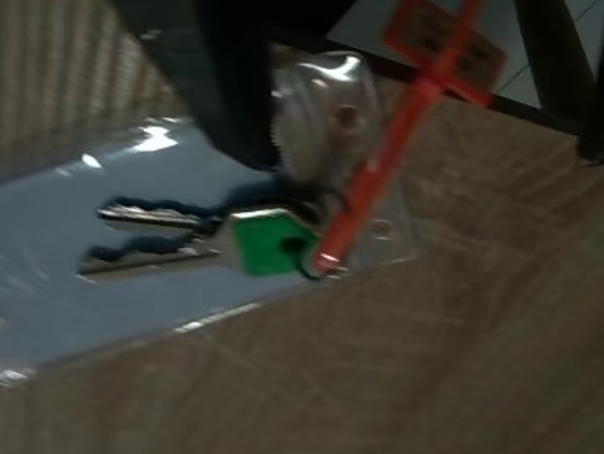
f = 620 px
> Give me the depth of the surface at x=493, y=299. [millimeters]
About 182 mm.
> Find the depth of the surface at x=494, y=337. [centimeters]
About 19.8 cm.
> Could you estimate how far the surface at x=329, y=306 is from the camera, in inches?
About 6.8 in.
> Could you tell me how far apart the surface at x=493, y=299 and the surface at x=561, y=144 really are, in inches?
About 2.3 in.
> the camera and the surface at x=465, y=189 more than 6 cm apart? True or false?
True.
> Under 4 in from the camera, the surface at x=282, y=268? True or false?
False.
